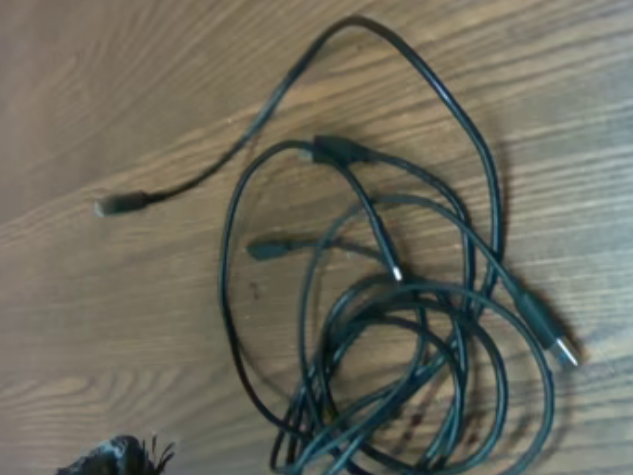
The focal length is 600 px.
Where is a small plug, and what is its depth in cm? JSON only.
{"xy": [537, 312], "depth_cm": 26.9}
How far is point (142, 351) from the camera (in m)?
0.460
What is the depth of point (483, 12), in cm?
29.4
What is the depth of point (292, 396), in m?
0.362
